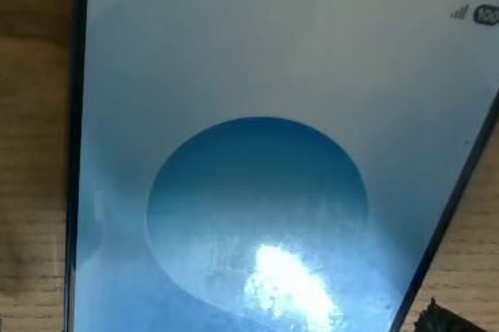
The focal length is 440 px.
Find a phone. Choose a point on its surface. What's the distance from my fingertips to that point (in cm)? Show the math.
Where the fingertips would meet: at (204, 328), depth ≈ 9.5 cm
Phone: at (295, 68), depth ≈ 7.4 cm
Ahead = object depth − fingertip depth = 7.4 − 9.5 = -2.1 cm
Right of the fingertips ≈ 1.6 cm
Down from the fingertips ≈ -5.2 cm
Distance = √(ahead² + right² + down²) = √((-2.1)² + 1.6² + (-5.2)²) = 5.8 cm
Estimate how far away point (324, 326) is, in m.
0.10
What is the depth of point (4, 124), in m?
0.09
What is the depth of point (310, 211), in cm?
8.5
